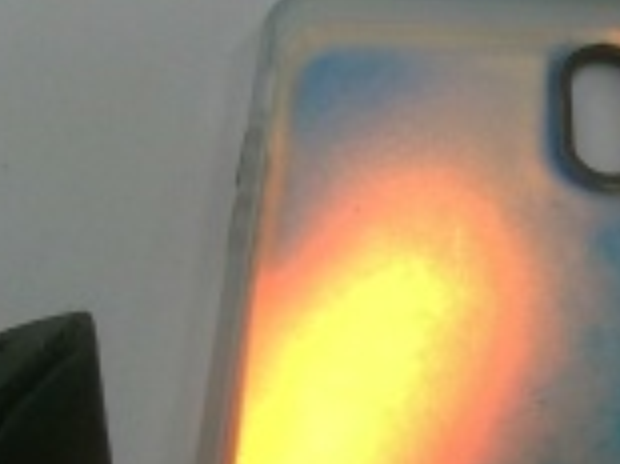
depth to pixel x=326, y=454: 12.4 centimetres
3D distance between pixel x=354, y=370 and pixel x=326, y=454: 1.4 centimetres
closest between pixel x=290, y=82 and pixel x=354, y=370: pixel x=354, y=370
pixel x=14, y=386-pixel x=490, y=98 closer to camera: pixel x=14, y=386
